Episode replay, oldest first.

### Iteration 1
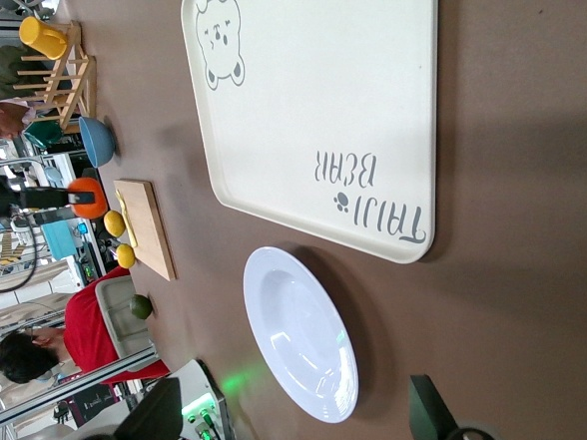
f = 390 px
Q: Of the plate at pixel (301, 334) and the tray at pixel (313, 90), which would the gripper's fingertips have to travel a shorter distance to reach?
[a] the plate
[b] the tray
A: b

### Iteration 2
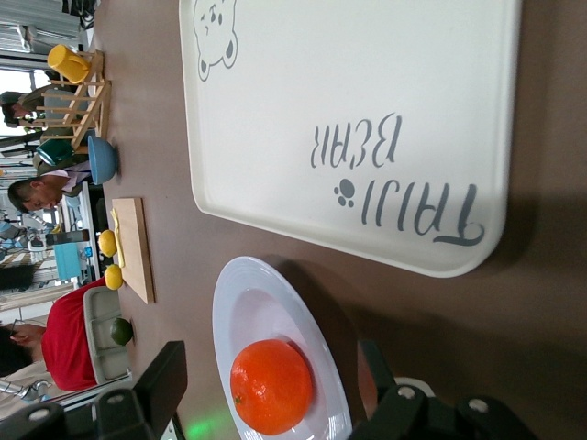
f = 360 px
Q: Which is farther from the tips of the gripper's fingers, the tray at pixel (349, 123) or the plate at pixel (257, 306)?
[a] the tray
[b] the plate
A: b
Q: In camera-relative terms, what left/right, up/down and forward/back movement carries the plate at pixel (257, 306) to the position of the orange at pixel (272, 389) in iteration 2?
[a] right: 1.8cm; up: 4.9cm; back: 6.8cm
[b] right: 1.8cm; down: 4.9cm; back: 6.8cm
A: b
